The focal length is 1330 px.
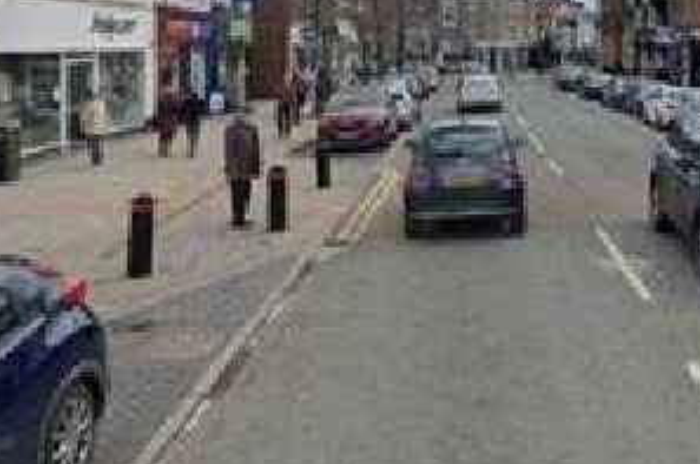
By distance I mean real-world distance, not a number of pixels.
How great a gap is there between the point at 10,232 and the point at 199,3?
2772 cm

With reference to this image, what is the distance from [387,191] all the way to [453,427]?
15.1 metres

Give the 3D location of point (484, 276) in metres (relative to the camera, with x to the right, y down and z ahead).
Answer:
(1.42, 0.47, 14.12)

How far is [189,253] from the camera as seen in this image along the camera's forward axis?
1642cm

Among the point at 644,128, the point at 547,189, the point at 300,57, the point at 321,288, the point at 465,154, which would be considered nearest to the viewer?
the point at 321,288

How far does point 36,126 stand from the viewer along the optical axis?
28648 mm

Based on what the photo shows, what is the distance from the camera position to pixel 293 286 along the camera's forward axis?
554 inches

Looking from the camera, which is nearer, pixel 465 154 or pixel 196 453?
pixel 196 453

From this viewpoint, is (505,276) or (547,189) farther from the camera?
(547,189)

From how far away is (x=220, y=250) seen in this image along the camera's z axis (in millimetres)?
16599

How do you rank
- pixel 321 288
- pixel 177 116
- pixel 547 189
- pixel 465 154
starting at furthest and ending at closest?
pixel 177 116, pixel 547 189, pixel 465 154, pixel 321 288

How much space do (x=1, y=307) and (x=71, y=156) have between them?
2392cm

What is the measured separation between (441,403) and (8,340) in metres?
3.28

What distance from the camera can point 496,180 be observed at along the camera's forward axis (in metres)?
16.9

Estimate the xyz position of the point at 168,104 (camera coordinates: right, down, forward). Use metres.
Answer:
(-4.02, -2.86, 30.28)

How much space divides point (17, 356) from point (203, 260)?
9.27 meters

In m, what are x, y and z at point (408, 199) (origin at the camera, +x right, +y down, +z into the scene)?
(0.76, -0.42, 17.13)

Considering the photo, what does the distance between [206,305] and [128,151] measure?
19.2 meters

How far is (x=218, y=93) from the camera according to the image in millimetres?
48682

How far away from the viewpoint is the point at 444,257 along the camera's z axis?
15594 mm

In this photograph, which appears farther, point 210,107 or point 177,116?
point 210,107

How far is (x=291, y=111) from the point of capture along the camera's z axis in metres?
39.9

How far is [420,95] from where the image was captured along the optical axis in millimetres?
64895
